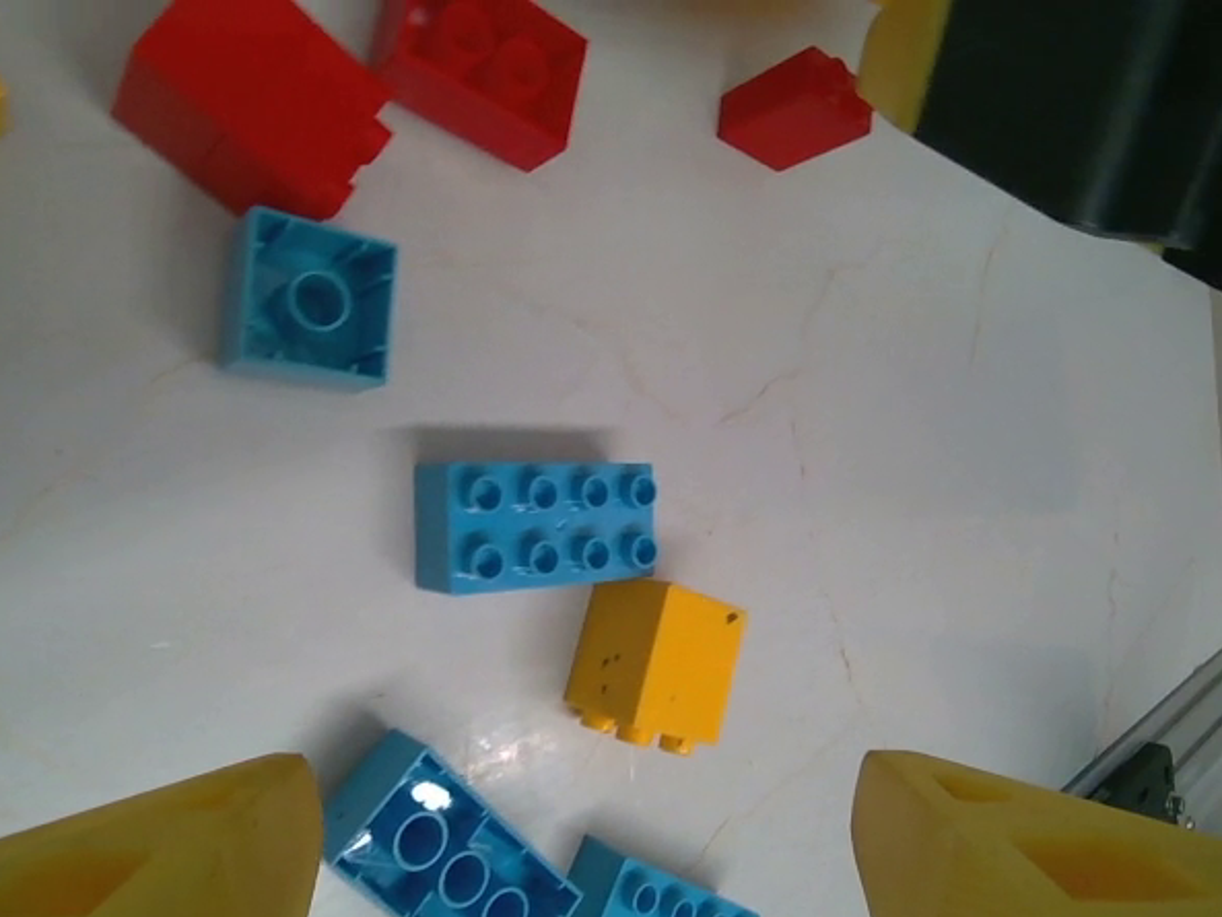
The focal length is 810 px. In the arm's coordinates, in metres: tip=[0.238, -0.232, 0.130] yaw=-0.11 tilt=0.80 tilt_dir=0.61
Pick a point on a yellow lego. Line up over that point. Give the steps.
Yellow lego: at (654, 664)
Where the gripper would land: (282, 668)
Error right in the image ≈ 0.085 m
Error up in the image ≈ -0.005 m
Image right, in the arm's axes = (cos(yaw), sin(yaw)) = (cos(-0.11), sin(-0.11)) = (0.994, -0.110)
Image up, in the arm's axes = (-sin(yaw), cos(yaw)) = (0.110, 0.994)
Move = error right × image right + error up × image up = 0.085 × (0.994, -0.110) + (-0.005) × (0.110, 0.994) = (0.084, -0.014) m
Target = tip + move = (0.238, -0.232) + (0.084, -0.014) = (0.322, -0.246) m
Distance to move = √(0.084² + (-0.014)²) = 0.085 m
Already lined up (within 0.02 m)? 0.085 ≥ 0.02, so no
